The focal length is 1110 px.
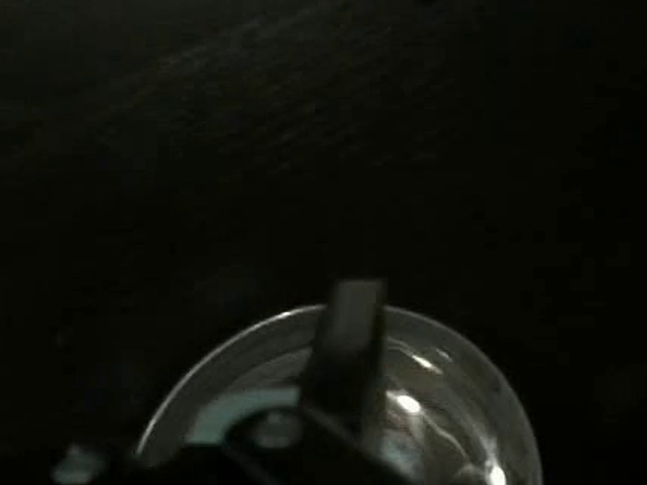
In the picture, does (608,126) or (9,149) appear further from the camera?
(608,126)

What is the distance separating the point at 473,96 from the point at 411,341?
88 millimetres

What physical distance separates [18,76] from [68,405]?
0.102 meters

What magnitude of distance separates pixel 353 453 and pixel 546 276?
28.8cm

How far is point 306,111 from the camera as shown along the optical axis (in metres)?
0.370

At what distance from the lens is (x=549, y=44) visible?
388 millimetres

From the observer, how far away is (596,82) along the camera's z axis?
1.287ft

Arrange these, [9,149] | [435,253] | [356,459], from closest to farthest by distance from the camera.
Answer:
1. [356,459]
2. [9,149]
3. [435,253]

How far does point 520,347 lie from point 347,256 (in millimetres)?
71

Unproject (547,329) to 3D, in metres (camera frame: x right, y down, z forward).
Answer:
(0.081, 0.031, 0.393)

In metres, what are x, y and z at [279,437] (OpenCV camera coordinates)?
(-0.004, 0.020, 0.116)

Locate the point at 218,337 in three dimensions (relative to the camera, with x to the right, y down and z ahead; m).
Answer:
(-0.033, 0.031, 0.367)

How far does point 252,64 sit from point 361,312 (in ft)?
0.759

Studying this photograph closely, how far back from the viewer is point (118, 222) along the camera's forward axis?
35.9cm

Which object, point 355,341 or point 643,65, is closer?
point 355,341

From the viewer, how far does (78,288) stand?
0.357m

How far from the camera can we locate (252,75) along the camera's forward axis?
366 mm

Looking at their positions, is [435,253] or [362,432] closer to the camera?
[362,432]

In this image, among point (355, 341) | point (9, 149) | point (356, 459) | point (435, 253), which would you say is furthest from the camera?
point (435, 253)

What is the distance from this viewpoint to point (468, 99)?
0.382 metres

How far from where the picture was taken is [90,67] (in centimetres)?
35.5

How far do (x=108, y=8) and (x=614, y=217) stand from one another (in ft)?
0.618

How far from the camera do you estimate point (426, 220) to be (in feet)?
1.250
